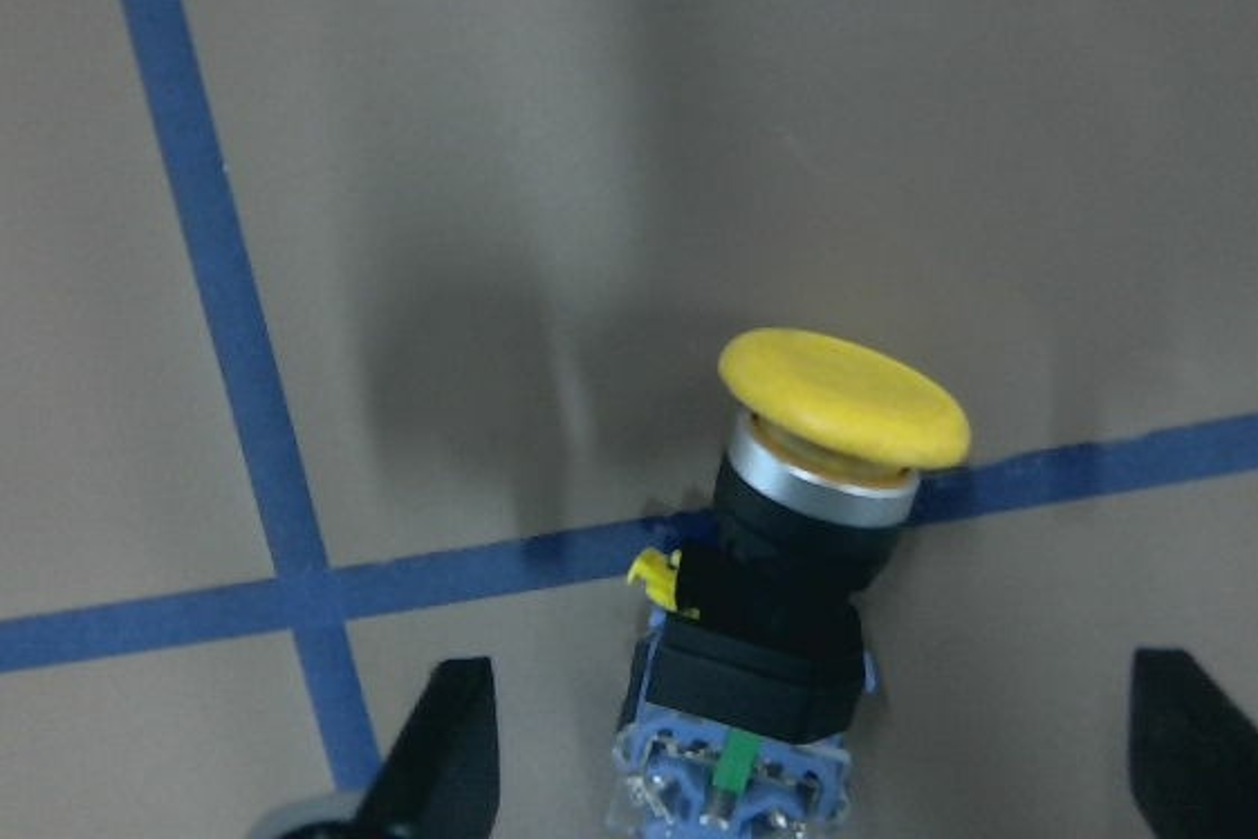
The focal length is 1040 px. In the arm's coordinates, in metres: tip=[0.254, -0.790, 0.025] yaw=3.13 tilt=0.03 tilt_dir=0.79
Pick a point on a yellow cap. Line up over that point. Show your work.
Yellow cap: at (848, 400)
Going straight down, the gripper lands at: (804, 677)
Offset right in the image ≈ 0.005 m
Offset up in the image ≈ 0.045 m
Image right, in the arm's axes = (cos(yaw), sin(yaw)) = (cos(3.13), sin(3.13)) = (-1.000, 0.012)
Image up, in the arm's axes = (-sin(yaw), cos(yaw)) = (-0.012, -1.000)
Move = offset right × image right + offset up × image up = 0.005 × (-1.000, 0.012) + 0.045 × (-0.012, -1.000) = (-0.006, -0.045) m
Target = tip + move = (0.254, -0.790) + (-0.006, -0.045) = (0.248, -0.835) m
Distance to move = √((-0.006)² + (-0.045)²) = 0.045 m
Lined up before moving (within 0.02 m)? 0.045 ≥ 0.02, so no
